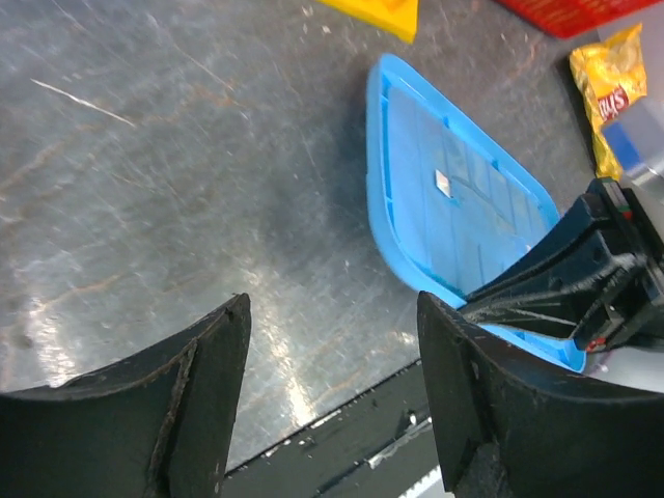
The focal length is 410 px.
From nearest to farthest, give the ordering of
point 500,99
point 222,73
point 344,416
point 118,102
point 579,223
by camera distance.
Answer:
point 579,223 → point 118,102 → point 222,73 → point 344,416 → point 500,99

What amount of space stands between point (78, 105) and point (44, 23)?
0.061 metres

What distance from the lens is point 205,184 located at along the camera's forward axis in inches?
13.40

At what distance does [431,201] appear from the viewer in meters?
0.333

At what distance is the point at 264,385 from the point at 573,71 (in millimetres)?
578

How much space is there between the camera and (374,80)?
34.0 cm

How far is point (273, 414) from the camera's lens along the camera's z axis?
1.166 ft

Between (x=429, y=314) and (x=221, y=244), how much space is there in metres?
0.251

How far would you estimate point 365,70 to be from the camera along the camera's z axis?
422mm

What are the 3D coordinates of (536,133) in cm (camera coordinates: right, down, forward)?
(27.0, -15.9, 54.9)

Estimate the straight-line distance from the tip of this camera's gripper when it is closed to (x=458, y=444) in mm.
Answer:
65

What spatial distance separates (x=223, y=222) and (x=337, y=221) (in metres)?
0.110

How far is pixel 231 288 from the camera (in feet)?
1.132

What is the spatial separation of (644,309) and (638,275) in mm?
25

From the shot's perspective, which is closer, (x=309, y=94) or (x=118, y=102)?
(x=118, y=102)

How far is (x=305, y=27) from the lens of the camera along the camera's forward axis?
393 millimetres

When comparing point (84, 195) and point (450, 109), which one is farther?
point (450, 109)

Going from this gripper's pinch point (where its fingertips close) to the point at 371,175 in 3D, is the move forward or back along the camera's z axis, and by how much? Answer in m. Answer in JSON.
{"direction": "forward", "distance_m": 0.142}

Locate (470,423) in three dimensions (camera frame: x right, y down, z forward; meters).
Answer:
(0.029, 0.039, 0.090)

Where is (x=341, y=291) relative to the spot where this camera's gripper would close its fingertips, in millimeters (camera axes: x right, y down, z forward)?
(6, 20, 245)

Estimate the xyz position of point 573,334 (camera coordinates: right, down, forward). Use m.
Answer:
(0.158, 0.057, 0.272)

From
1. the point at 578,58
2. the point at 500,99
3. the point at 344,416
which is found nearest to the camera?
the point at 344,416

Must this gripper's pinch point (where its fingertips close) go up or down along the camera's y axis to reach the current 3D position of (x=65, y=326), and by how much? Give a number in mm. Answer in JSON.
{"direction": "down", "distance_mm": 35}

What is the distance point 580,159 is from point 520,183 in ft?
0.605

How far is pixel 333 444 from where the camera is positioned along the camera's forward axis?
37.9 centimetres

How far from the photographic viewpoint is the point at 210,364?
0.330 ft

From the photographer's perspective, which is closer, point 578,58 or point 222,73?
point 222,73
